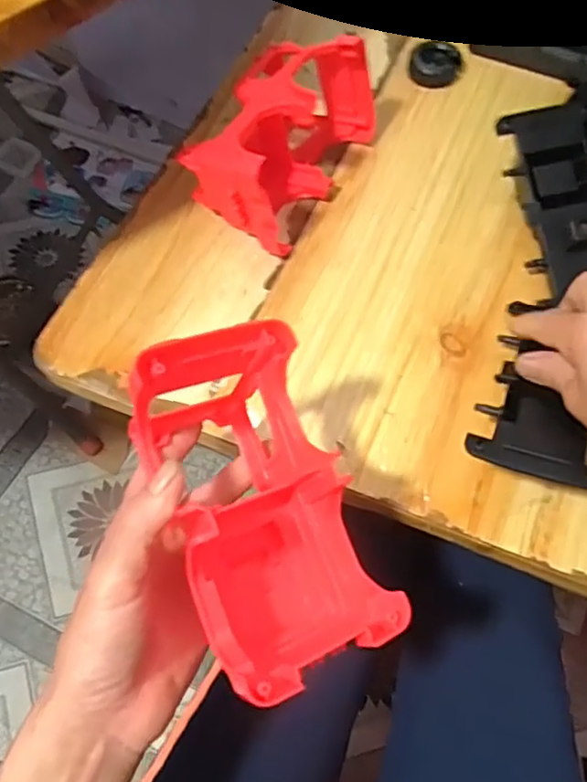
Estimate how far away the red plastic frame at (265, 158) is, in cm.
45.8
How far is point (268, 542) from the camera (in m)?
0.25
